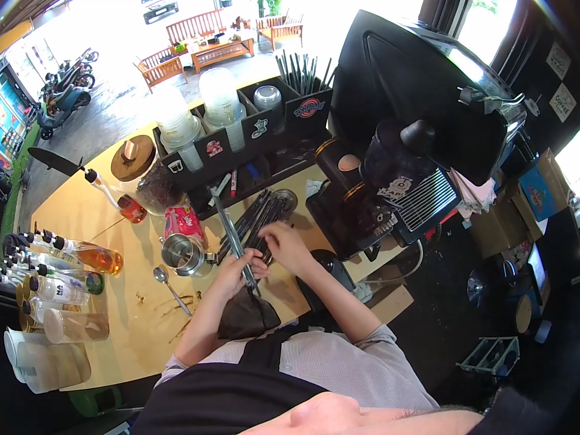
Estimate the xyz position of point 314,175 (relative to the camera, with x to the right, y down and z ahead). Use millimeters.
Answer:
(70, -120, 635)

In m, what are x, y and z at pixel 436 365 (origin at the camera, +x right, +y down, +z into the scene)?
(1.160, 1.119, 1.155)

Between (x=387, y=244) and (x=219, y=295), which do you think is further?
(x=387, y=244)

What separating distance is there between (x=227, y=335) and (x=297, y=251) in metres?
0.27

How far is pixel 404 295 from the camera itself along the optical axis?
1.16 meters

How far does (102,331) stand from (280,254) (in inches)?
22.85

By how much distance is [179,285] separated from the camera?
504 millimetres

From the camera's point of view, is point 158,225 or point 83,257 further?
point 158,225

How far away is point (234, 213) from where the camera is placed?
580mm

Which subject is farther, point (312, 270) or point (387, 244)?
point (387, 244)

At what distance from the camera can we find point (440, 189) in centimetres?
54.6

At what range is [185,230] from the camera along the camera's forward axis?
492 mm

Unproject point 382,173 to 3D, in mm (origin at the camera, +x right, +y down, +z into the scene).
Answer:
(141, -68, 315)

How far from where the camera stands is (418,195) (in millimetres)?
527

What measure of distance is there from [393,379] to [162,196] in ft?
2.01

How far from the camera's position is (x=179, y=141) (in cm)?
38.3

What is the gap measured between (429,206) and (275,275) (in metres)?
0.45

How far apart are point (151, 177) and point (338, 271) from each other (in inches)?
21.70

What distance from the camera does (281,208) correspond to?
576mm

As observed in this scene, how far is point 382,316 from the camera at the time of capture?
45.89 inches

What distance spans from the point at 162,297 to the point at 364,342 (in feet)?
1.65
